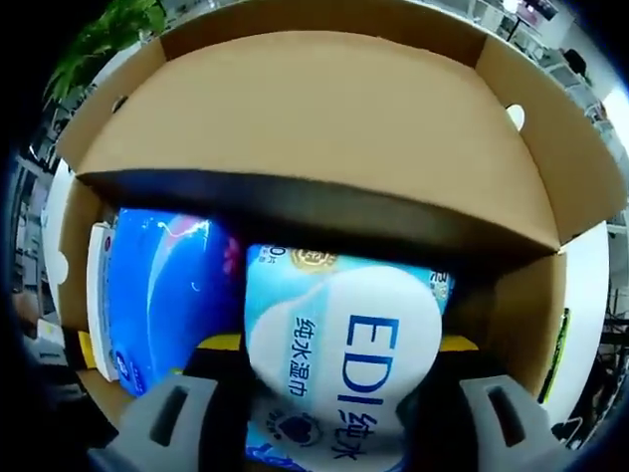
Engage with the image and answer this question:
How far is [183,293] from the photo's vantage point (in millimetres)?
77

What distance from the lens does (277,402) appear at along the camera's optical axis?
0.06 meters

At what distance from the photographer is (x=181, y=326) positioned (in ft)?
0.24

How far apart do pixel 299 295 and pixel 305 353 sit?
2.1cm

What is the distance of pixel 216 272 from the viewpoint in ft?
0.28

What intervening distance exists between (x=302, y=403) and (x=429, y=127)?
107 mm

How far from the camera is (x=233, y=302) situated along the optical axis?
95 millimetres

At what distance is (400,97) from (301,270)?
0.08m

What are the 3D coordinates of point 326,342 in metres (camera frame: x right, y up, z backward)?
(0.004, -0.036, -0.065)

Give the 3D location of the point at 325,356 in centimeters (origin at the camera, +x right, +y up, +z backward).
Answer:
(0.3, -4.1, -6.3)

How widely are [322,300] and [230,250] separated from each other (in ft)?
0.16

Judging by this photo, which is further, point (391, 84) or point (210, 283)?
point (210, 283)

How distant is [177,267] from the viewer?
0.256 ft

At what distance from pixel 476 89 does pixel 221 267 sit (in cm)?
16.8

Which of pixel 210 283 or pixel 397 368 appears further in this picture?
pixel 210 283

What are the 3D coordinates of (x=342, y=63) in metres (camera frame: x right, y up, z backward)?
(0.011, 0.080, -0.072)

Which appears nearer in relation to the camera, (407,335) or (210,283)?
(407,335)

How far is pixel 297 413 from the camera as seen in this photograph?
0.06 m

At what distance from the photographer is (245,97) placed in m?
0.06

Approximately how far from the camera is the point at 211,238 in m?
0.08
